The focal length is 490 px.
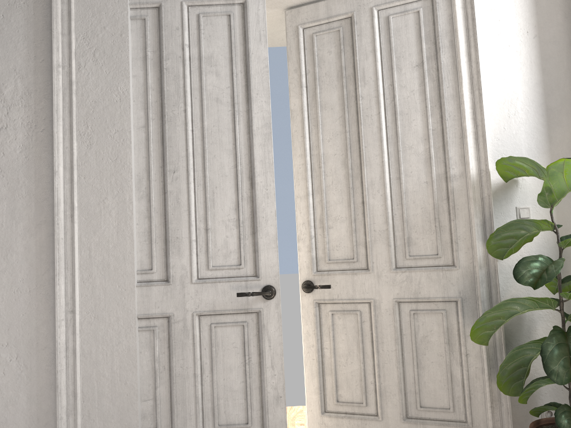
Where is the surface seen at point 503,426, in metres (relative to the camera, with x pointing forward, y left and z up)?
(2.62, -1.15, -1.11)

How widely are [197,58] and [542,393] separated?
8.71 feet

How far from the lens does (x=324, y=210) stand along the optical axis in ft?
10.1

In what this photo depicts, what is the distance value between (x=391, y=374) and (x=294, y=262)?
136 ft

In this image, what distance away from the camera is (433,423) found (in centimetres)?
275

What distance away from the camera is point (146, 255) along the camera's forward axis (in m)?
2.75

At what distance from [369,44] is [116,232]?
1.87 m

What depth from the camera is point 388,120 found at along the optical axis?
2.97 m

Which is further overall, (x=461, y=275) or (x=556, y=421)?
(x=461, y=275)

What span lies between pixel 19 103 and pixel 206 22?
3.78 feet

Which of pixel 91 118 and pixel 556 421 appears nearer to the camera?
pixel 556 421

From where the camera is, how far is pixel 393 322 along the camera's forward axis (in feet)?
9.42

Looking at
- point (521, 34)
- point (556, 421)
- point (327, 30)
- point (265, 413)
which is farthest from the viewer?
point (327, 30)

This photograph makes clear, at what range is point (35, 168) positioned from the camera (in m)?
2.75

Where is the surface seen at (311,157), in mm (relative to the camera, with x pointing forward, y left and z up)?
(3150, -165, 388)

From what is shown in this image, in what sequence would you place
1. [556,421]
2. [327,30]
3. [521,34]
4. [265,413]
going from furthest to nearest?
[327,30] → [521,34] → [265,413] → [556,421]

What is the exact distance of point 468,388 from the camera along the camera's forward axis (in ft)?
8.83

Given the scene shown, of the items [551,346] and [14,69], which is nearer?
[551,346]

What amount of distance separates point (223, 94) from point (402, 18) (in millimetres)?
1179

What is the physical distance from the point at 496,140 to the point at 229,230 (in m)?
1.58

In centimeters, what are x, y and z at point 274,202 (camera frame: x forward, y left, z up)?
(276, 6, 9)

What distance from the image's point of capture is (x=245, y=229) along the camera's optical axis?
9.07 feet

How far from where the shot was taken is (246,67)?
9.33 ft
